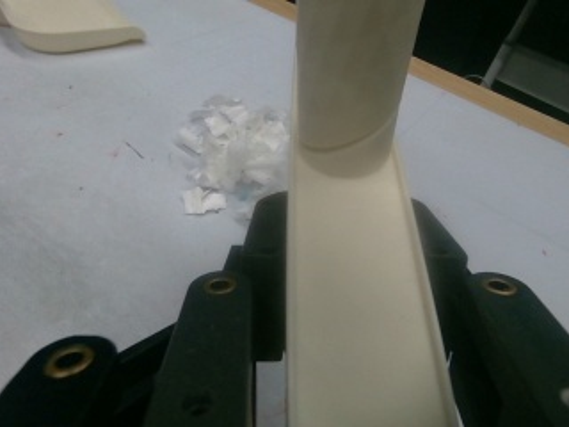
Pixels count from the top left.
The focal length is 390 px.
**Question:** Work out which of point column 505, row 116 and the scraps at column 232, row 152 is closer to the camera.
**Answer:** the scraps at column 232, row 152

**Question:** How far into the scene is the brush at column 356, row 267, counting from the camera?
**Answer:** approx. 7.8 cm

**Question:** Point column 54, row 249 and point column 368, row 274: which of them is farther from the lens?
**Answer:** point column 54, row 249

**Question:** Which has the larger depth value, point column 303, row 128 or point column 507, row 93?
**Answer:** point column 507, row 93

